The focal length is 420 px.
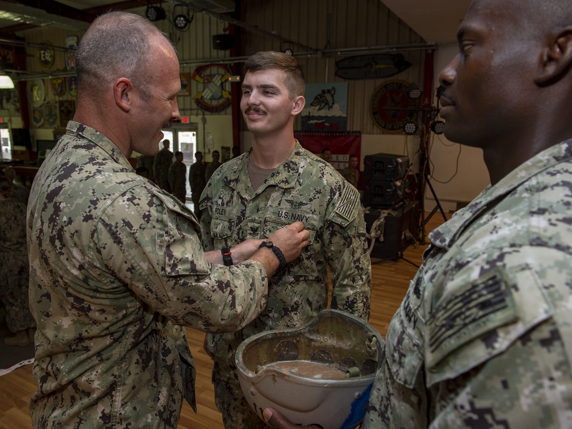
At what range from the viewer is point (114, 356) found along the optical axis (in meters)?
1.20

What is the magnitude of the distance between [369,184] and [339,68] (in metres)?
4.77

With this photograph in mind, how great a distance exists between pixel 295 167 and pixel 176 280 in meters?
0.89

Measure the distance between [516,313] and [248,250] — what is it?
1162mm

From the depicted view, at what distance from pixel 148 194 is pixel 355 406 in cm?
78

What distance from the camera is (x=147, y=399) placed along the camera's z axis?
1288 millimetres

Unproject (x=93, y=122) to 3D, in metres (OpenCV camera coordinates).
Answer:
(-0.58, -0.28, 1.24)

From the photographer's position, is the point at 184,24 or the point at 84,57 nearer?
the point at 84,57

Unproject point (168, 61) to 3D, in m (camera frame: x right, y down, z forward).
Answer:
(-0.36, -0.47, 1.26)

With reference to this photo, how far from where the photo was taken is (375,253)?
625 cm

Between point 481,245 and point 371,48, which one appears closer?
point 481,245

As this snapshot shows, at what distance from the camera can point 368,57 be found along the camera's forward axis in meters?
9.46

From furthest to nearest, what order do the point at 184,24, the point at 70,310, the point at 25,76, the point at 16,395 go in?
1. the point at 25,76
2. the point at 184,24
3. the point at 16,395
4. the point at 70,310

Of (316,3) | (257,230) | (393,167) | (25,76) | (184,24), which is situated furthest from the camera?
(25,76)

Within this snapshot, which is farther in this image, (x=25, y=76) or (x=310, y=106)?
(x=25, y=76)

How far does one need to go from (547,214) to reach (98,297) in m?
1.05

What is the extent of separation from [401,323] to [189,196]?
11.7 meters

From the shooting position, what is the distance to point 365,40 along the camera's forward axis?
31.2ft

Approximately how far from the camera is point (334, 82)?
10.00 metres

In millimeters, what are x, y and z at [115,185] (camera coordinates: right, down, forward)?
(-448, -77, 1084)

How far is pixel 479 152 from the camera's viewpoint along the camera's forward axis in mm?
8573

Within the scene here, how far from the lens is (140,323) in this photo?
1251mm

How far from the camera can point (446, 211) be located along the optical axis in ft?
31.2
